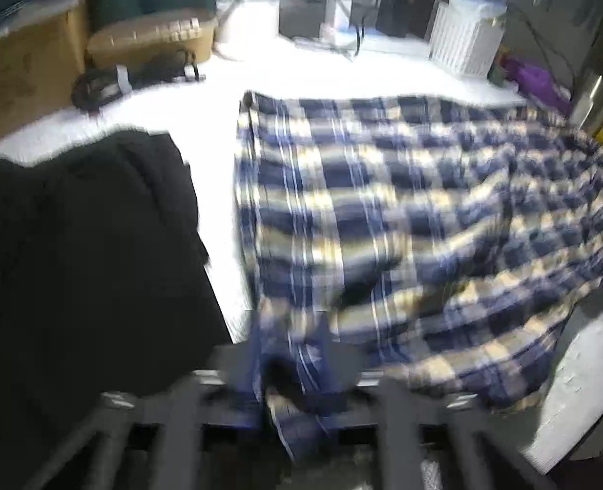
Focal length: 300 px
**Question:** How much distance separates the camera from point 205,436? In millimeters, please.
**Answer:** About 61 millimeters

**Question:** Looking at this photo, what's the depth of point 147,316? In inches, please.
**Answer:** About 5.2 inches

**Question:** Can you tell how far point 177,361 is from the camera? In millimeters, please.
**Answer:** About 125 millimeters

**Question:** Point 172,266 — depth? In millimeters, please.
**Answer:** About 150 millimeters

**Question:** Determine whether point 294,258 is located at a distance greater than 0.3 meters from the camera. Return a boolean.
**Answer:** False

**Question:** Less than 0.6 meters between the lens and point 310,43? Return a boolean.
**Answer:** True

